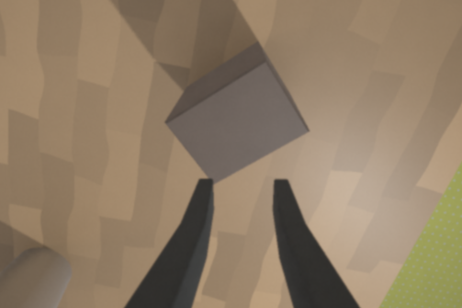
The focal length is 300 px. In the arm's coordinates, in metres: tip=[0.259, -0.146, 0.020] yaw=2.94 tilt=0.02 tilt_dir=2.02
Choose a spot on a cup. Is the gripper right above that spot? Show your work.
Cup: at (17, 296)
Spot straight below the gripper: (242, 127)
Gap right in the picture ≈ -0.179 m
Gap up in the picture ≈ -0.157 m
Picture right, in the arm's axes = (cos(yaw), sin(yaw)) = (cos(2.94), sin(2.94)) = (-0.980, 0.200)
Picture up, in the arm's axes = (-sin(yaw), cos(yaw)) = (-0.200, -0.980)
Move = gap right × picture right + gap up × picture up = -0.179 × (-0.980, 0.200) + (-0.157) × (-0.200, -0.980) = (0.207, 0.118) m
Goal = tip + move = (0.259, -0.146) + (0.207, 0.118) = (0.466, -0.028) m
Distance to move = √(0.207² + 0.118²) = 0.238 m
Lined up (within 0.02 m)? 0.238 ≥ 0.02, so no
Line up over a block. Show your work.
Block: at (236, 115)
Spot straight below the gripper: (242, 127)
Gap right in the picture ≈ -0.003 m
Gap up in the picture ≈ 0.006 m
Picture right, in the arm's axes = (cos(yaw), sin(yaw)) = (cos(2.94), sin(2.94)) = (-0.980, 0.200)
Picture up, in the arm's axes = (-sin(yaw), cos(yaw)) = (-0.200, -0.980)
Move = gap right × picture right + gap up × picture up = -0.003 × (-0.980, 0.200) + 0.006 × (-0.200, -0.980) = (0.002, -0.006) m
Goal = tip + move = (0.259, -0.146) + (0.002, -0.006) = (0.261, -0.152) m
Distance to move = √(0.002² + (-0.006)²) = 0.006 m
Lined up already (within 0.02 m)? 0.006 < 0.02, so yes
